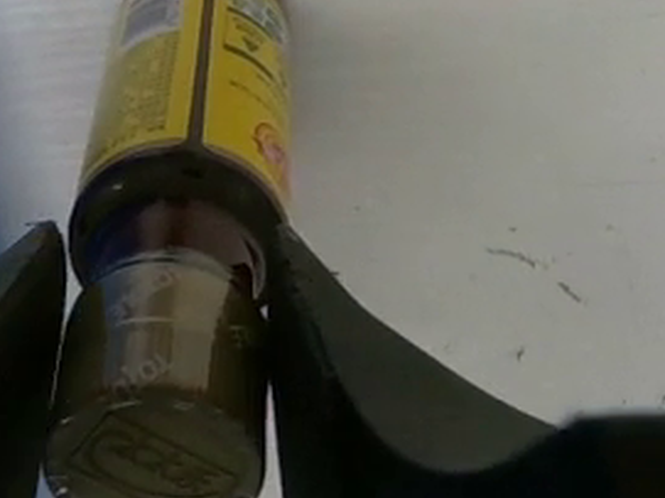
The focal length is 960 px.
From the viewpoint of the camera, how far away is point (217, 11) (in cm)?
19.6

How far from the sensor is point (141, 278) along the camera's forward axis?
127mm

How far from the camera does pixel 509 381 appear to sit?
0.32m

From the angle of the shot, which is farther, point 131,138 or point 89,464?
point 131,138

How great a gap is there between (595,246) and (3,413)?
0.718ft

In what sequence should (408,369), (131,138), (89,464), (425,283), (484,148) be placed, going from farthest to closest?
(425,283), (484,148), (131,138), (89,464), (408,369)

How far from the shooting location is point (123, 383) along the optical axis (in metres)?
0.11

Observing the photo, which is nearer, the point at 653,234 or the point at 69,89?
the point at 69,89

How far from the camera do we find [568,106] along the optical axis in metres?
0.27

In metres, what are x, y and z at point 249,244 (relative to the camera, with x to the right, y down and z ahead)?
(-0.013, -0.001, 0.145)

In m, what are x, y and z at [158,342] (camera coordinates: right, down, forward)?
(-0.021, 0.011, 0.117)

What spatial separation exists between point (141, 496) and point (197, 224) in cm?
4.0

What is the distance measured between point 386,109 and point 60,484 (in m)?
0.16

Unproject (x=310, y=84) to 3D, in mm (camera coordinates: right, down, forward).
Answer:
(-6, -44, 256)

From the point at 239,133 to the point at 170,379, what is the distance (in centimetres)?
5.9

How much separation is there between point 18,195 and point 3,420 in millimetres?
176

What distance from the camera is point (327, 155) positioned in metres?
0.27

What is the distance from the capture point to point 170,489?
120mm

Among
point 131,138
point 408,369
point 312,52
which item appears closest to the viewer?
point 408,369

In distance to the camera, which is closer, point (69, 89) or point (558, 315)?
point (69, 89)

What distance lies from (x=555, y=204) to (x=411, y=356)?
193 mm

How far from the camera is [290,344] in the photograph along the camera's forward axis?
11.3 cm

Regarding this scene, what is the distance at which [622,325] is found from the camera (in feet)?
1.01
